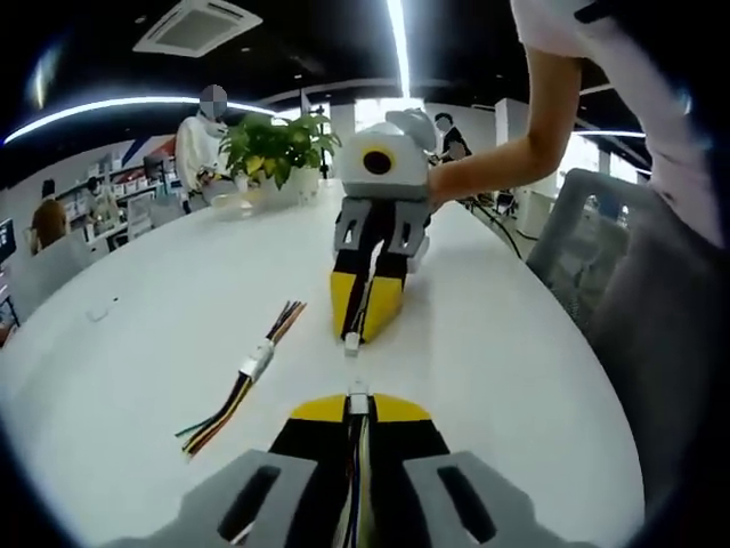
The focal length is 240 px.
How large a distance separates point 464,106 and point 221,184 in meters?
5.371

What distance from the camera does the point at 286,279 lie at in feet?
0.881

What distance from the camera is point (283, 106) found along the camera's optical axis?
14.722 feet

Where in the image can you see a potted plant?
(274,150)

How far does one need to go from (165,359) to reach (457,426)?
0.731 ft

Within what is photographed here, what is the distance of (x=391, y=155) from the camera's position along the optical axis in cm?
17.2

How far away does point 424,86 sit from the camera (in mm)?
3611

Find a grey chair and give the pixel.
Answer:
(587,246)

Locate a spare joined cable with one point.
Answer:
(253,368)

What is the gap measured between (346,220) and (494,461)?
21.1 centimetres

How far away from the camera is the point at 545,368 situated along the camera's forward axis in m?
0.132

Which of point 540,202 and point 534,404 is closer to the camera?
point 534,404

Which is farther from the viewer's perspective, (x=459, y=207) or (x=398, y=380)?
(x=459, y=207)

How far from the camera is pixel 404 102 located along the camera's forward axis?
13.877ft

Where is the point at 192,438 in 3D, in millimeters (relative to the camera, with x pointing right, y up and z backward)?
(-101, -92, -91)

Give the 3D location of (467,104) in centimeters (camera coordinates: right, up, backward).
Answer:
(230.3, 396.4, -391.5)

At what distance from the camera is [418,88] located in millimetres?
3871

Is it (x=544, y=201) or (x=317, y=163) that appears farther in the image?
(x=544, y=201)

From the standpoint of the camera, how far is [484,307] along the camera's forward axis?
206mm

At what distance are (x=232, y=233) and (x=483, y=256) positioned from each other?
50.0cm

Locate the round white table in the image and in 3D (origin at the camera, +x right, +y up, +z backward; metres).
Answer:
[503,377], at (0.094, -0.064, -0.133)
